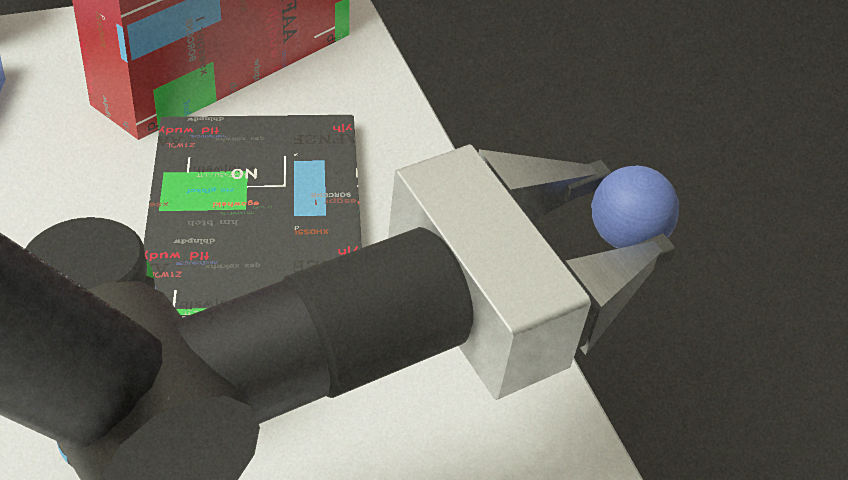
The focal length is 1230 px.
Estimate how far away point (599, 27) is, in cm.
264.2
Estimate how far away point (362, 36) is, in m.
0.99
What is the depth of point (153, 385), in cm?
44.2
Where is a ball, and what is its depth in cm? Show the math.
Pixel: (634, 206)
Endpoints: (592, 214), (676, 195)
Size in the image = sqrt((676 - 592)**2 + (214 - 195)**2) = 86 px
True size ~ 3.8 cm
Depth = focal length * true size / size in the image = 1230 * 3.8 / 86 = 54.3 cm
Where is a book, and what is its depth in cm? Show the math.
Pixel: (248, 203)
Endpoints: (147, 217), (359, 209)
Size in the image = sqrt((359 - 147)**2 + (217 - 209)**2) = 212 px
True size ~ 13.6 cm
Depth = focal length * true size / size in the image = 1230 * 13.6 / 212 = 78.9 cm
